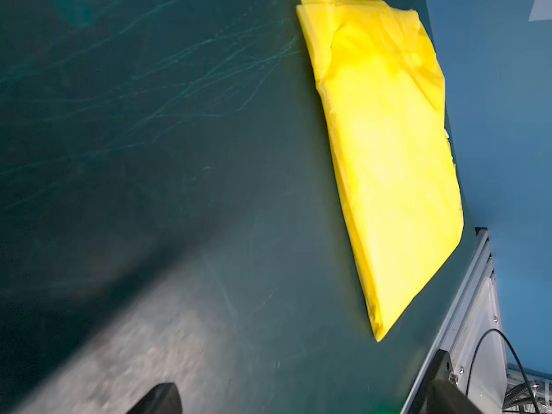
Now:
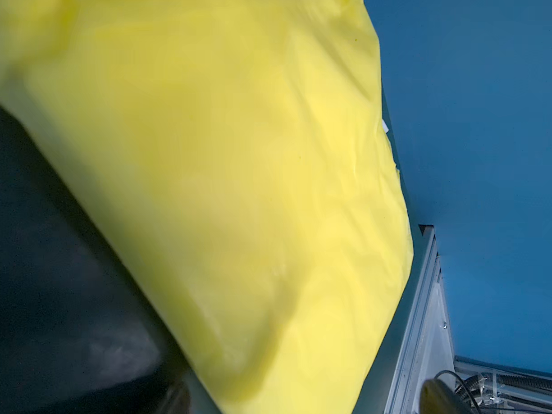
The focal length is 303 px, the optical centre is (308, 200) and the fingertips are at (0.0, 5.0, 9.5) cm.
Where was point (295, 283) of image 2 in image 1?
[391, 193]
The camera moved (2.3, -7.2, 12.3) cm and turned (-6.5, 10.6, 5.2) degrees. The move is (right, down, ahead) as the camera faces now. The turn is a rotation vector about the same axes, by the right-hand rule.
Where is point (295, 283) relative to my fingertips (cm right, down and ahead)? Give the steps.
Match in image 1: (391, 193)
Lens distortion: small
Without the rotation = (391, 193) rotated by (6.5, -10.6, -5.2) degrees = (331, 154)
Disparity in y = 154 - 283 = -129 px
Pixels from centre = 154 - 200 = -46 px
Depth = (focal length * move down - pixels from centre * move ahead) / disparity = (303 * (-7.2) - (-46) * 12.3) / (-129) = (-2181.6 - (-565.8)) / (-129) = -1615.8 / (-129) = 12.5 cm
Right of the camera: about -0.5 cm
Down from the camera: about 3.2 cm
From the fingertips = (right, down, depth) - fingertips = (-0.5, 3.2, 12.5) - (0.0, 5.0, 9.5) = (-0.5, -1.8, 3.0) cm
Between the fingers? no
